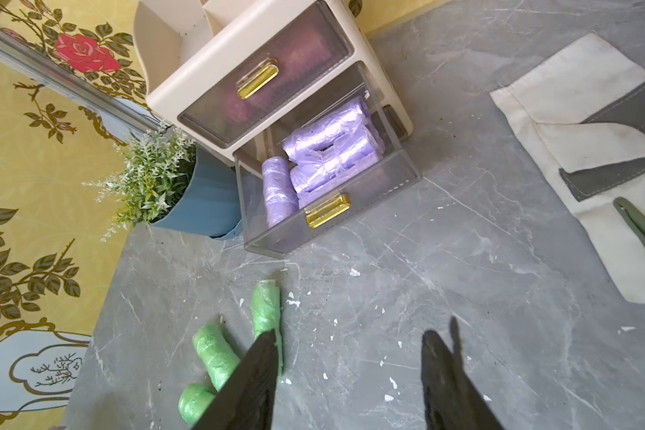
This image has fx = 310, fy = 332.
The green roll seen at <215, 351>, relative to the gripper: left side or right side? Left.
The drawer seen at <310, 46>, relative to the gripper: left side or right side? Left.
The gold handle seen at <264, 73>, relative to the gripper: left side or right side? Left.
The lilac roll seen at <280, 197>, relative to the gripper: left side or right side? Left.
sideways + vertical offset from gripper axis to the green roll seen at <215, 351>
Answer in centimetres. Shift 17.3 centimetres left and 30.9 centimetres down.
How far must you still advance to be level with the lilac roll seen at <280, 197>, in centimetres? 24.2 centimetres along the approach axis.
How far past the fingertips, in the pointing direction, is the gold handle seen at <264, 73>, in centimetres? Roughly 25.0 centimetres.
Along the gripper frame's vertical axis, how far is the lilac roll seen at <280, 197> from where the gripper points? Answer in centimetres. Move the gripper 9.8 centimetres down.
